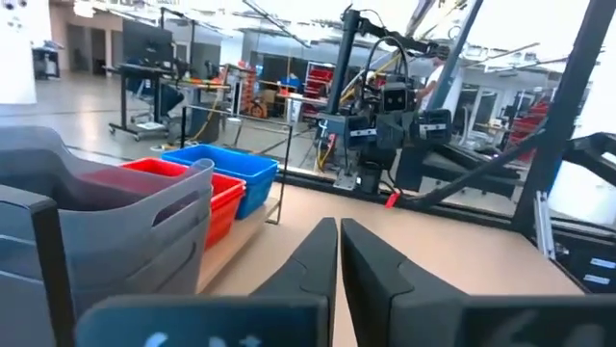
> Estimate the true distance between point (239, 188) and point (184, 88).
roughly 3.78 metres
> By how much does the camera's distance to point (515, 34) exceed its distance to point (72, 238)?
roughly 3.26 metres
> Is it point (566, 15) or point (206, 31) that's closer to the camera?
point (566, 15)
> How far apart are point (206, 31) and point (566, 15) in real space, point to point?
roughly 4.19 metres
